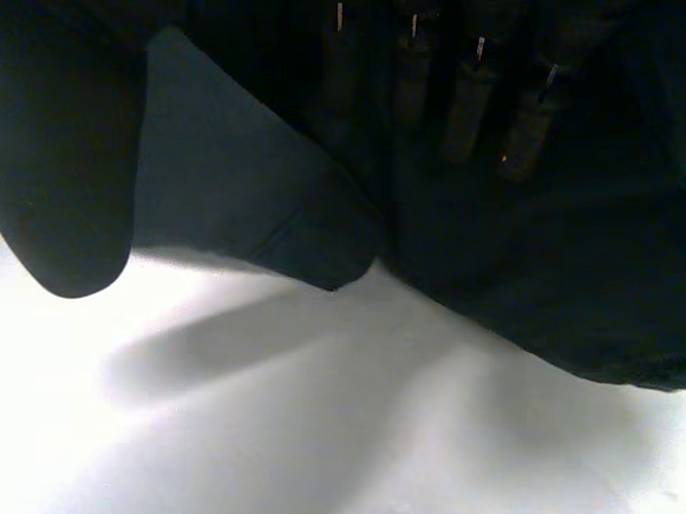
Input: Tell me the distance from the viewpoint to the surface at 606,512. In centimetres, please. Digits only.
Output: 17.5
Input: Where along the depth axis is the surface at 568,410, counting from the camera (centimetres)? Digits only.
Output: 19.9
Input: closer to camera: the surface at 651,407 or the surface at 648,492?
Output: surface at 648,492
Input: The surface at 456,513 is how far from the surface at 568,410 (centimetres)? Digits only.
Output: 7.0
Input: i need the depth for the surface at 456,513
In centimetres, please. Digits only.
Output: 16.5
